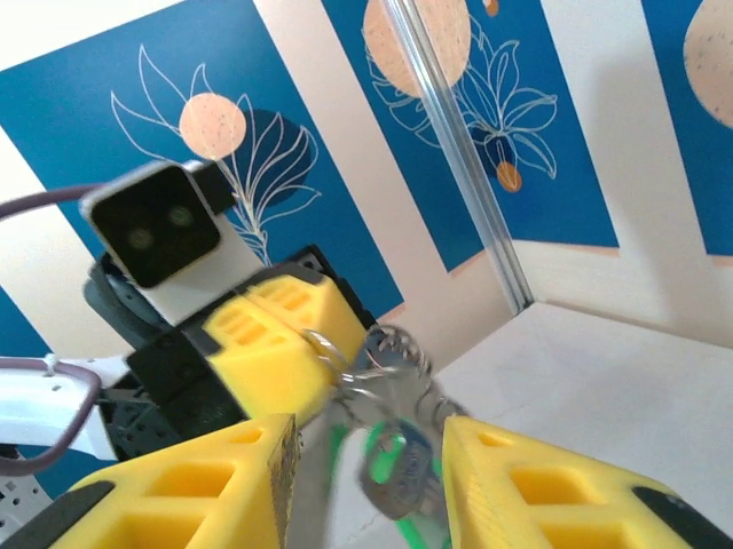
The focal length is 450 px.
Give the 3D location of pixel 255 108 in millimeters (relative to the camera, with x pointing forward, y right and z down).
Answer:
(737, -178, -274)

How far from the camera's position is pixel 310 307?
0.486ft

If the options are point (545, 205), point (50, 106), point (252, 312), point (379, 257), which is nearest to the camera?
point (252, 312)

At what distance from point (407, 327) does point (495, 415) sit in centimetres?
26.3

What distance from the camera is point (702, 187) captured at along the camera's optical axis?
1.704 ft

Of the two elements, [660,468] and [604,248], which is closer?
[660,468]

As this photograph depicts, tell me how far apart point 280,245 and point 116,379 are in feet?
1.557

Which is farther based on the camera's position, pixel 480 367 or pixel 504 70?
pixel 480 367

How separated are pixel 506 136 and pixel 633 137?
9.03 inches

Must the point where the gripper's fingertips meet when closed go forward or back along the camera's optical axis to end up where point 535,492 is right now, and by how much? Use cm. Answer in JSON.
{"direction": "back", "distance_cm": 2.4}

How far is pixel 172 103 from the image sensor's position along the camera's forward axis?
0.692 metres

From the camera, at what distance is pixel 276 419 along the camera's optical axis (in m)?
0.085

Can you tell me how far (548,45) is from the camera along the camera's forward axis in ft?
1.963

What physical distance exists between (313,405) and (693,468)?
1.682 feet

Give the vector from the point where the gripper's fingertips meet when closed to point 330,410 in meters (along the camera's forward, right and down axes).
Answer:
(0.039, -0.011, 0.006)

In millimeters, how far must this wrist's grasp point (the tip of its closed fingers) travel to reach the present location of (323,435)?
43

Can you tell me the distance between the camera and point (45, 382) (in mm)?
319

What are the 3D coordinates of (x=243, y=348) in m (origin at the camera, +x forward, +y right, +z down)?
(0.142, -0.038, 0.023)

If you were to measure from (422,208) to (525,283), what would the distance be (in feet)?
0.910

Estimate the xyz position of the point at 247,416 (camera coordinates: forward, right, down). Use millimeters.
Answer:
(145, -38, 46)

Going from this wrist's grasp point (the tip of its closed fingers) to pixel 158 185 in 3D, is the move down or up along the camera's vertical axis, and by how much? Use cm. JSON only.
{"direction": "up", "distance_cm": 6.9}

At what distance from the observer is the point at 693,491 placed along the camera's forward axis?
443mm

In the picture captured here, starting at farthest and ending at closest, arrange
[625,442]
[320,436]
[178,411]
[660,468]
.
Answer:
1. [625,442]
2. [660,468]
3. [178,411]
4. [320,436]

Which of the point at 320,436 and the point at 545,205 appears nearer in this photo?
the point at 320,436

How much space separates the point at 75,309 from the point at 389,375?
706 millimetres

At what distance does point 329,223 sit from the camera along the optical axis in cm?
80.2

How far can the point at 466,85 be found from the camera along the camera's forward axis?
77.6cm
